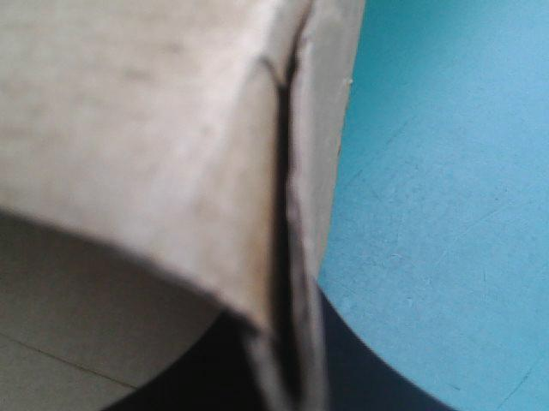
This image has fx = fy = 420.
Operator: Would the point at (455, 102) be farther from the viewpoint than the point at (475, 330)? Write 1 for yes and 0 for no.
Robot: 1
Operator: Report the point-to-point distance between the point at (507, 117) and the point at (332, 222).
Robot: ~15.3 centimetres
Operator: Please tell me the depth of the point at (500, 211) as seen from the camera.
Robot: ~27.5 centimetres
